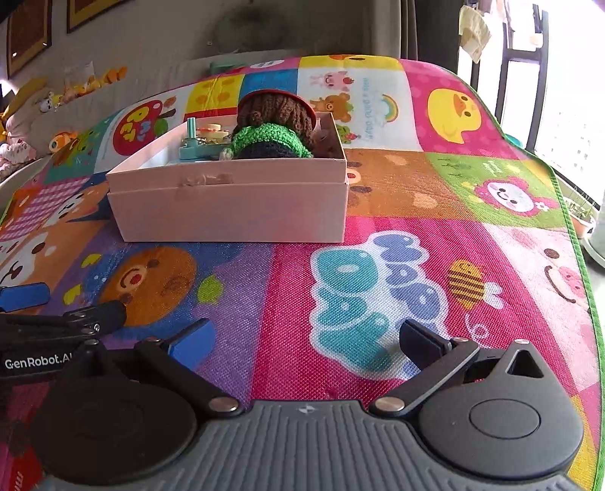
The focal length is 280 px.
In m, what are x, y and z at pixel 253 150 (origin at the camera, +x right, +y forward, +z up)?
(-0.041, 0.206, 0.081)

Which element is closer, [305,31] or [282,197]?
[282,197]

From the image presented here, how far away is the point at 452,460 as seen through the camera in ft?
0.12

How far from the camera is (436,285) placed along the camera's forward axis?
182 millimetres

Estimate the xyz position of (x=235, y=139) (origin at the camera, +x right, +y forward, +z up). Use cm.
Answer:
(-5.9, 21.4, 9.6)

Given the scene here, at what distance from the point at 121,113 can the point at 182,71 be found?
2.262 ft

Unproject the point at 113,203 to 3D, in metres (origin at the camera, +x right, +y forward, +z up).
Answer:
(-0.166, 0.198, 0.044)

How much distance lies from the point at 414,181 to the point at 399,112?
185 millimetres

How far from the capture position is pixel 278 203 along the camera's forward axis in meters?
0.20

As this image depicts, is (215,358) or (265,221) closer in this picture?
(215,358)

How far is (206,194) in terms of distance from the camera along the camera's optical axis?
0.19m

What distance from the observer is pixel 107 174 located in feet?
0.60

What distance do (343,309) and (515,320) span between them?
12.4 centimetres

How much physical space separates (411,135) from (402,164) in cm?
10.2

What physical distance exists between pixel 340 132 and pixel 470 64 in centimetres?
364.9

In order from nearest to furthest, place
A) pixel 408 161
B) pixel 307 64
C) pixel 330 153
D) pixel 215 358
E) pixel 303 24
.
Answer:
1. pixel 215 358
2. pixel 330 153
3. pixel 408 161
4. pixel 307 64
5. pixel 303 24

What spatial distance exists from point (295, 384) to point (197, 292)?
0.09m

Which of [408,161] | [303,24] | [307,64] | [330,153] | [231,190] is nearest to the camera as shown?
[231,190]

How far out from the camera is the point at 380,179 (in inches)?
12.42

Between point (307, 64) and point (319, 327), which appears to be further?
point (307, 64)

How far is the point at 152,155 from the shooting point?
0.829ft

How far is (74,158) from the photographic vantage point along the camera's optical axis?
0.43 metres

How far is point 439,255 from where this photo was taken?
0.21 m
